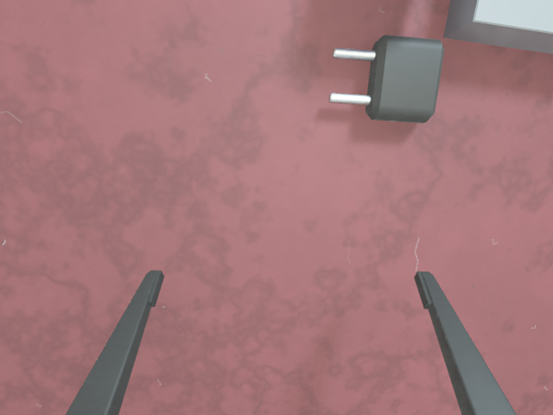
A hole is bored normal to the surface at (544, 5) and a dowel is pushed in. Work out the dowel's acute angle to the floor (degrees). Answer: 90 deg
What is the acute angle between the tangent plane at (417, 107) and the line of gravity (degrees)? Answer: 85 deg
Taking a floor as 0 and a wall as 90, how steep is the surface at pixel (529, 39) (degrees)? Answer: 90 deg
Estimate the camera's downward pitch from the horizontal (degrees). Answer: 77 deg
